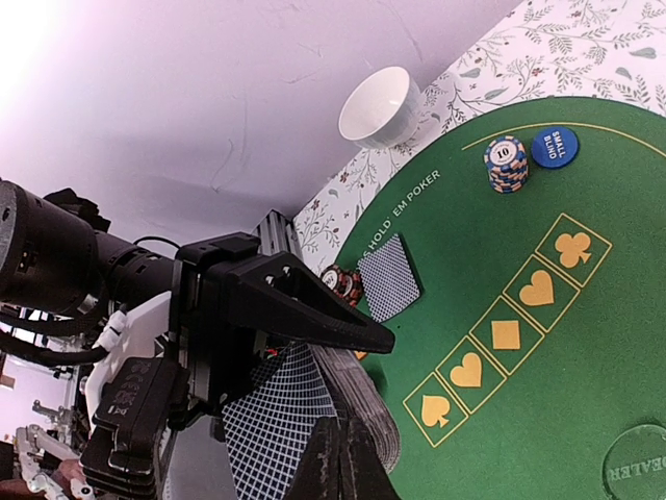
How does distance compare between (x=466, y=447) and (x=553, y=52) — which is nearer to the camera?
(x=466, y=447)

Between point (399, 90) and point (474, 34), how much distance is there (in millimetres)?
197

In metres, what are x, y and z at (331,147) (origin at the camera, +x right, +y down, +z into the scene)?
(-0.005, -0.165, 0.571)

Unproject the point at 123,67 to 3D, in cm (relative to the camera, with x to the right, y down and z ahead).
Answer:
(-29.4, -25.1, 39.0)

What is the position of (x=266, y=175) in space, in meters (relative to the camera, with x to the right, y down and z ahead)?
(-0.114, -0.122, 0.586)

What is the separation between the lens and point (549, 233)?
264 mm

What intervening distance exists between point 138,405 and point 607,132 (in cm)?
37.8

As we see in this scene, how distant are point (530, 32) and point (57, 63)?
64.1 cm

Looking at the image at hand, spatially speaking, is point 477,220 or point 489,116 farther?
point 489,116

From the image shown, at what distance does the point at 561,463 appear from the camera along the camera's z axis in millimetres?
187

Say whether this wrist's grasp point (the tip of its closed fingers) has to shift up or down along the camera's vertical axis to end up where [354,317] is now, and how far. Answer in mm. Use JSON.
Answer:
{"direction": "up", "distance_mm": 19}

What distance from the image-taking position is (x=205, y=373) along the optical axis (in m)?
0.151

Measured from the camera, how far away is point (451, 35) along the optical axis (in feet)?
1.522

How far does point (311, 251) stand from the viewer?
50.5cm

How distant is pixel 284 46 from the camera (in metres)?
0.437

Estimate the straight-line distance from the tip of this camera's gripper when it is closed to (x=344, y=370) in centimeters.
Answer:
4.1

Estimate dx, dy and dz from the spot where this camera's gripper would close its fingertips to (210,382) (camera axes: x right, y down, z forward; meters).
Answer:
(-0.060, 0.011, 0.059)

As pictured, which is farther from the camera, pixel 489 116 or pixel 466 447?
pixel 489 116

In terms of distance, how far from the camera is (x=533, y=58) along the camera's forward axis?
1.099 ft

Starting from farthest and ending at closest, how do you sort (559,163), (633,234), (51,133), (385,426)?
(51,133)
(559,163)
(633,234)
(385,426)

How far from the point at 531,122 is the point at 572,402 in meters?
0.268

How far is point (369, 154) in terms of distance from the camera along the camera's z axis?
0.494 metres

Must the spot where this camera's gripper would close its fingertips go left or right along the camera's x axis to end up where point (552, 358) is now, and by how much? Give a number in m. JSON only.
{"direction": "right", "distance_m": 0.164}

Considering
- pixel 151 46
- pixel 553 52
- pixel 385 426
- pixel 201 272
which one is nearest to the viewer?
pixel 385 426

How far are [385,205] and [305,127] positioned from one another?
0.208 m

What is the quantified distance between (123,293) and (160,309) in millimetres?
43

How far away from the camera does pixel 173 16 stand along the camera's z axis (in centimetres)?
36.5
